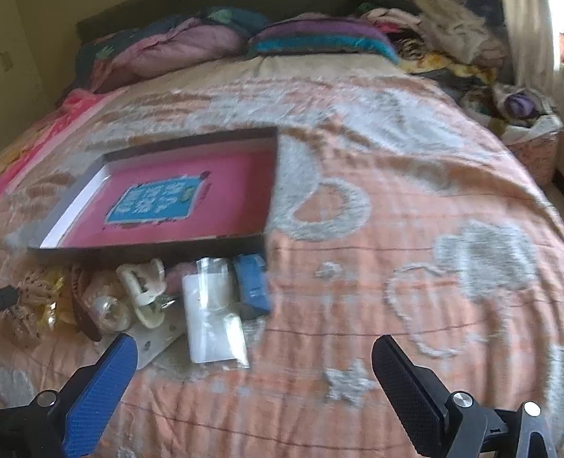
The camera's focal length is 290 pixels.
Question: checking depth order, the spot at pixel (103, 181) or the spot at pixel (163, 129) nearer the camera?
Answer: The spot at pixel (103, 181).

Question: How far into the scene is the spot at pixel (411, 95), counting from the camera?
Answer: Approximately 23.1 inches.

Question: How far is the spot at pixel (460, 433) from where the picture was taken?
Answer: Approximately 1.9 inches.

